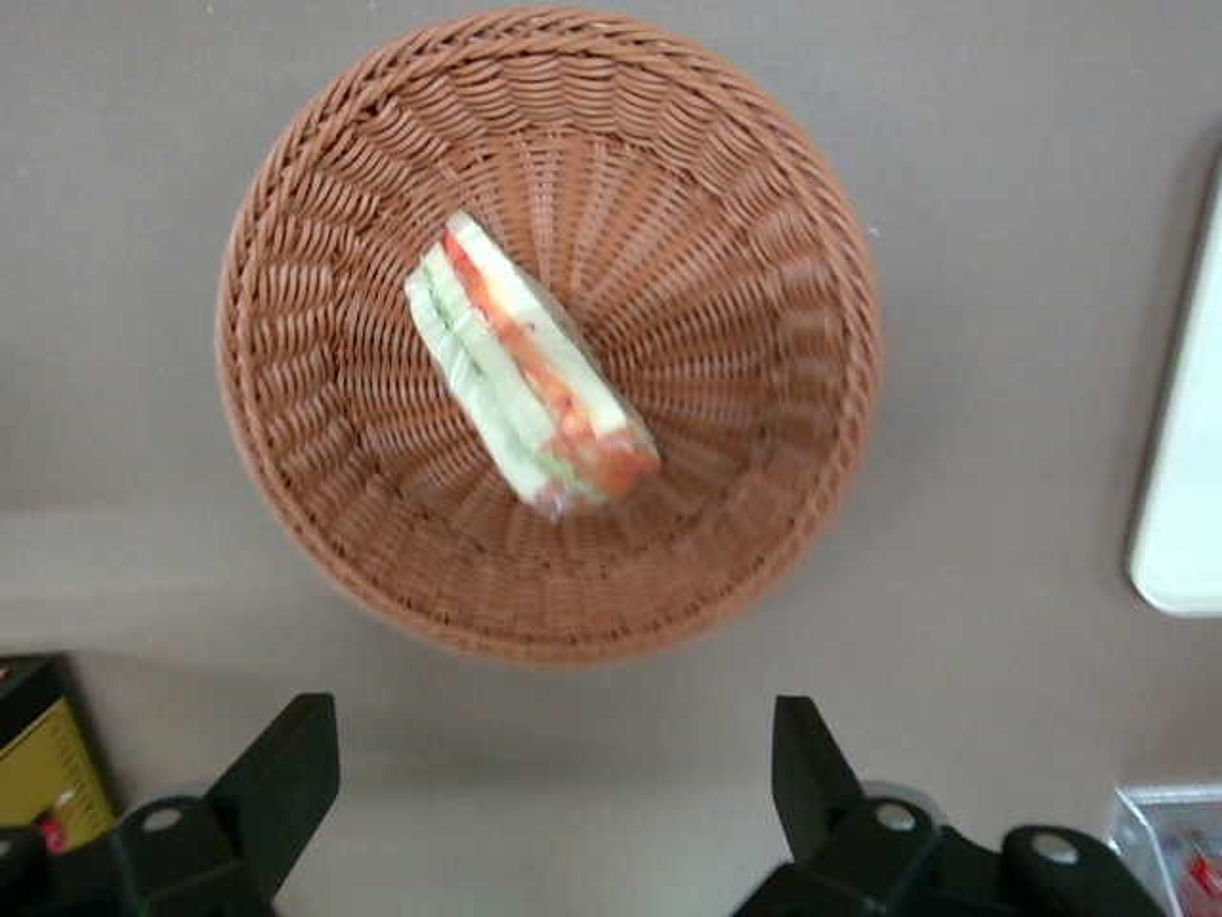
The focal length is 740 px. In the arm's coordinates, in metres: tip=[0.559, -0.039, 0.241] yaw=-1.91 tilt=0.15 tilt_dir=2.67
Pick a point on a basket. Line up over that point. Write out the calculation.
Basket: pixel (621, 161)
Where the gripper would land: (598, 427)
Gap right in the picture ≈ 0.014 m
Gap up in the picture ≈ 0.129 m
Picture right, in the arm's axes = (cos(yaw), sin(yaw)) = (cos(-1.91), sin(-1.91)) = (-0.333, -0.943)
Picture up, in the arm's axes = (-sin(yaw), cos(yaw)) = (0.943, -0.333)
Move = gap right × picture right + gap up × picture up = 0.014 × (-0.333, -0.943) + 0.129 × (0.943, -0.333) = (0.117, -0.056) m
Goal = tip + move = (0.559, -0.039) + (0.117, -0.056) = (0.676, -0.095) m
Distance to move = √(0.117² + (-0.056)²) = 0.130 m
Lined up before the move (within 0.02 m)? 0.130 ≥ 0.02, so no
